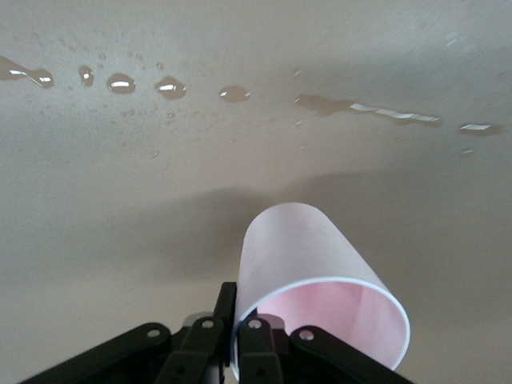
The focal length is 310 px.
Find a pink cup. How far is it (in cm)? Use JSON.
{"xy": [302, 275], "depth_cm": 12.0}
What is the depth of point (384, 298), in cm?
14.1
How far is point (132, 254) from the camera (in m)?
0.277
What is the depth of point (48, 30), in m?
0.214
